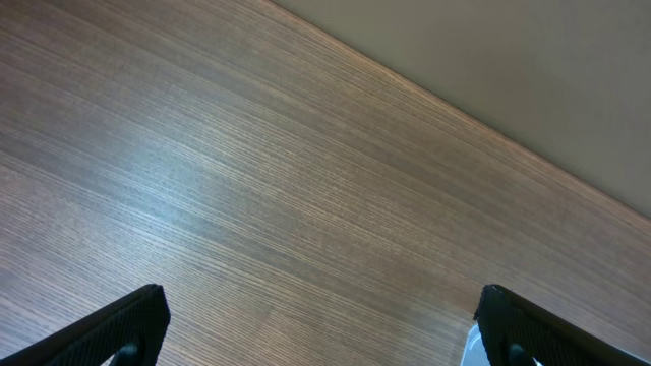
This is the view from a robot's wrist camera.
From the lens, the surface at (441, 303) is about 32.6 cm away.
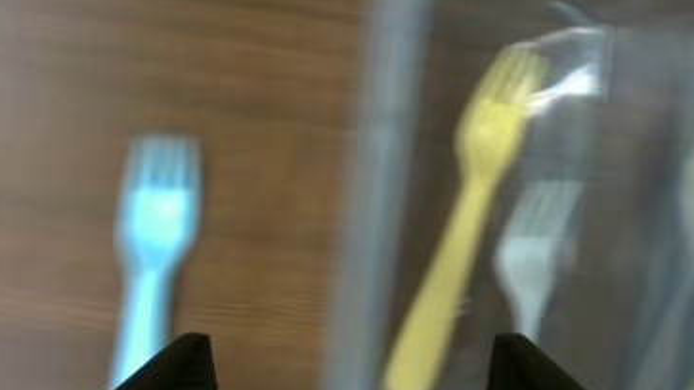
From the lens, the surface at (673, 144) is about 28.6 cm away.
